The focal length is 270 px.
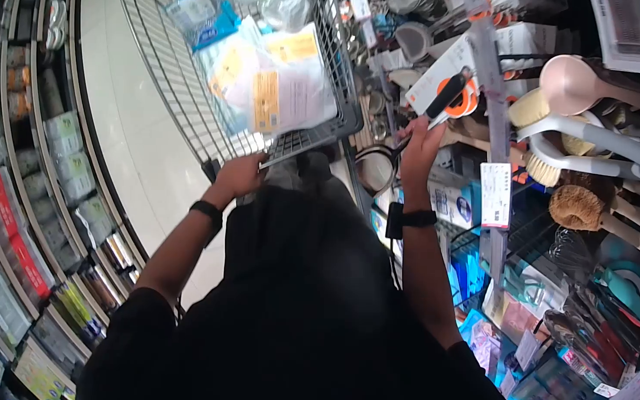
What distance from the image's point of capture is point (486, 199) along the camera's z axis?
301 mm

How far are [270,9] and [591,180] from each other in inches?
30.32

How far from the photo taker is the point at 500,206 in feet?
0.963

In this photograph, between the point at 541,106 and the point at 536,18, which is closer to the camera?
the point at 541,106

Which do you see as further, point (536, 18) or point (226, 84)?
point (226, 84)

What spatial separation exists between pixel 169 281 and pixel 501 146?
19.74 inches

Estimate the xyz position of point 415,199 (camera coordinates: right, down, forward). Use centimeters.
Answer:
(16.0, 0.0, 42.9)

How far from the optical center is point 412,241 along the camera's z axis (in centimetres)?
43.3

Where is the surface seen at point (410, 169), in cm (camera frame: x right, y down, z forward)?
(14.8, -4.9, 41.6)

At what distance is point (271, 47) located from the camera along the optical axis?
2.164 feet

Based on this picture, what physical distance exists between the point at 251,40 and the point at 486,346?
42.57 inches

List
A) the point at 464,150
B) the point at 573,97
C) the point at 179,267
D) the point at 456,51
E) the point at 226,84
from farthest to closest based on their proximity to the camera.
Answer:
the point at 464,150 → the point at 226,84 → the point at 179,267 → the point at 456,51 → the point at 573,97

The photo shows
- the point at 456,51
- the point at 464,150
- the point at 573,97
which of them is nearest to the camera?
the point at 573,97

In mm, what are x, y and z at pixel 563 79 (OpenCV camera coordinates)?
(297, -146, 198)

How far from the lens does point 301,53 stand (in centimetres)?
67.6

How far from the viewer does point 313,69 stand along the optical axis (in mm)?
684

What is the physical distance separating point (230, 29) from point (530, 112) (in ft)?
2.471

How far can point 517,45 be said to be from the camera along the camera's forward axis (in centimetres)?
26.6

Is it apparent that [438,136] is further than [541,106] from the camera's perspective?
Yes

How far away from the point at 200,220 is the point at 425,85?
43.8 centimetres

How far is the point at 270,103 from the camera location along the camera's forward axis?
69.0cm

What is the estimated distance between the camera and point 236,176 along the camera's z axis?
0.501 metres

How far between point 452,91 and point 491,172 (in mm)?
136
